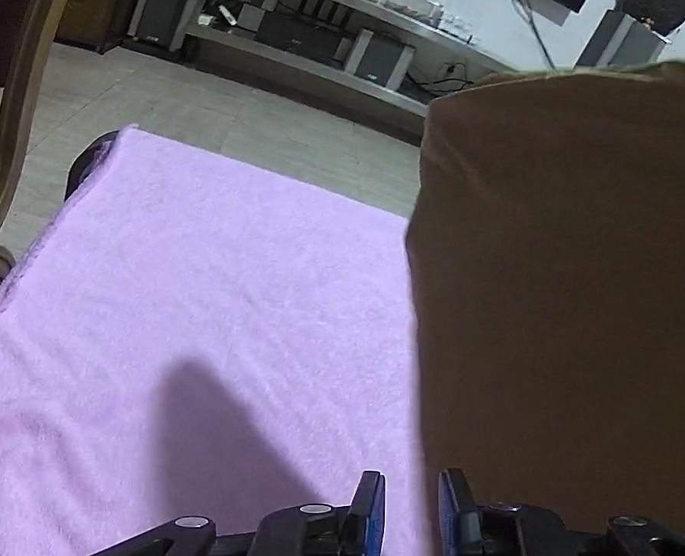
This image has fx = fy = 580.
lens-to-point at (466, 9) distance: 2.2 meters.
farther from camera (the point at (386, 340) vs the point at (14, 310)): The point at (386, 340).
estimated depth of the point at (267, 119): 2.0 meters.
